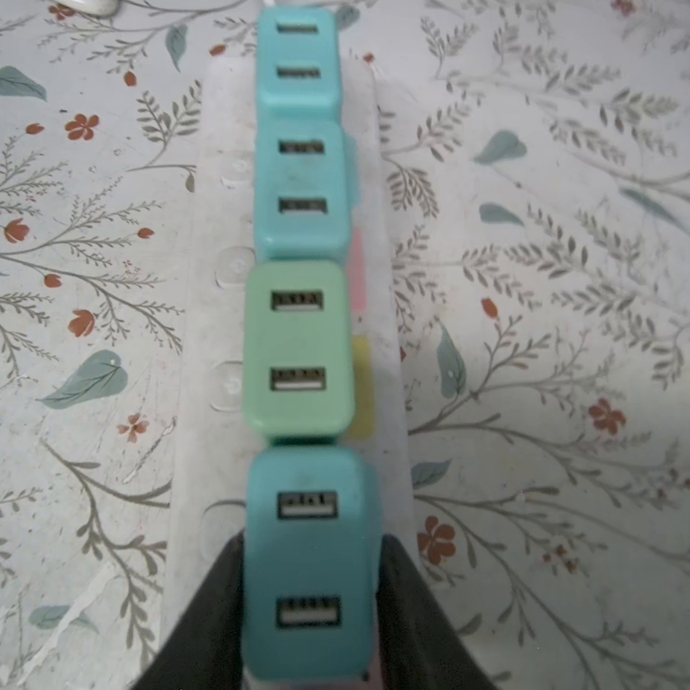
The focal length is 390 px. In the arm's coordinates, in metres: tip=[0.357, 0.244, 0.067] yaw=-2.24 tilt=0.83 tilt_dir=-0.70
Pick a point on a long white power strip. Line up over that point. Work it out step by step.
Long white power strip: pixel (218, 447)
Spot straight below the gripper: (310, 557)
Error right in the picture ≈ -0.029 m
Error up in the picture ≈ 0.027 m
Picture right, in the arm's axes = (cos(yaw), sin(yaw)) = (cos(-2.24), sin(-2.24)) = (-0.620, -0.784)
Picture up, in the arm's axes = (-sin(yaw), cos(yaw)) = (0.784, -0.620)
Move = error right × picture right + error up × picture up = -0.029 × (-0.620, -0.784) + 0.027 × (0.784, -0.620) = (0.039, 0.006) m
New position = tip + move = (0.357, 0.244) + (0.039, 0.006) = (0.396, 0.250) m
Length of the move = √(0.039² + 0.006²) = 0.039 m
Lined up before the move (within 0.02 m)? 0.039 ≥ 0.02, so no
